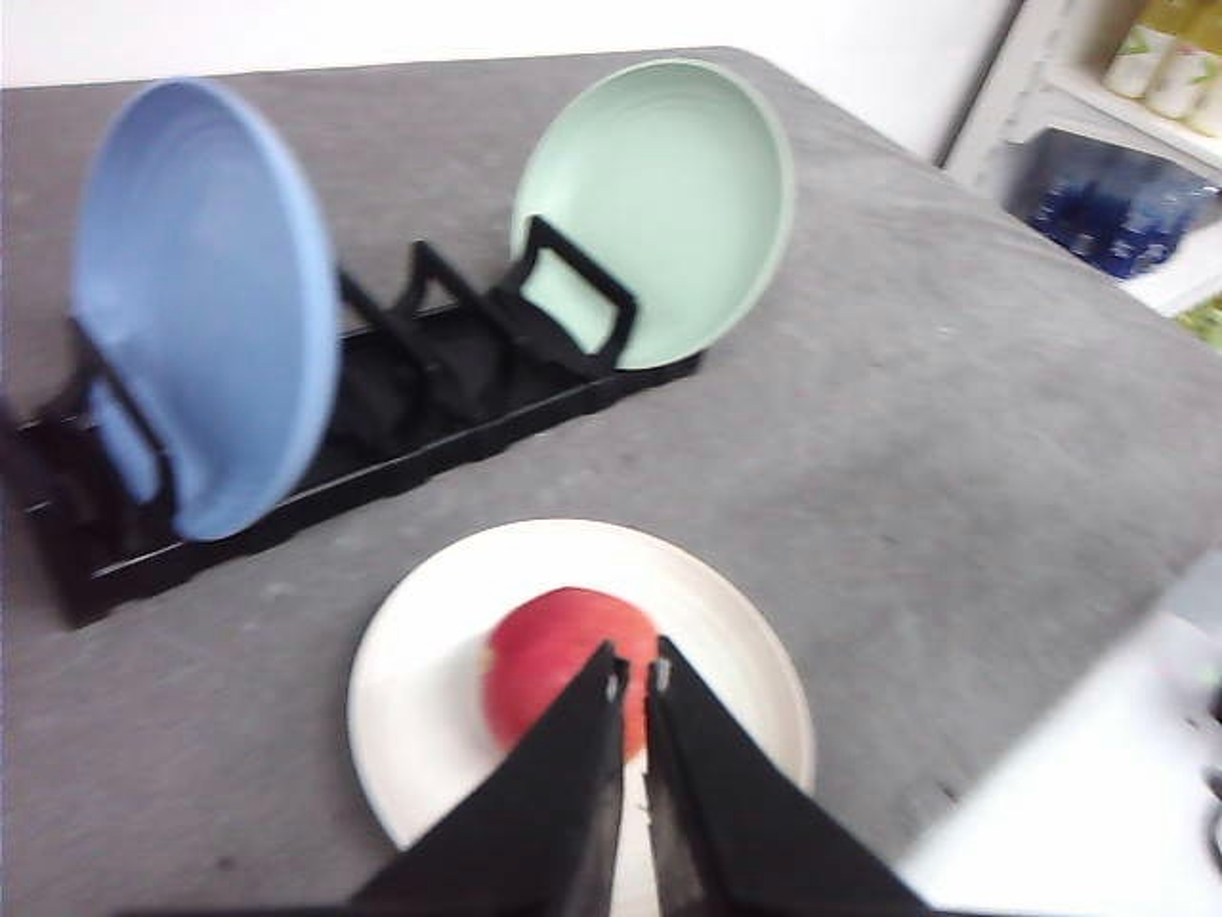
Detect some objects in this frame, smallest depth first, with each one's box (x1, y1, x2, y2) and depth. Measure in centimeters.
red apple: [483, 586, 657, 760], 34.6 cm
white plate: [348, 520, 815, 917], 36.9 cm
blue plate: [73, 78, 340, 541], 41.4 cm
black dish rack: [0, 216, 703, 627], 51.6 cm
light green plate: [512, 59, 794, 369], 58.4 cm
bottle with yellow label: [1104, 0, 1201, 99], 149.8 cm
white shelf: [1006, 63, 1222, 180], 155.0 cm

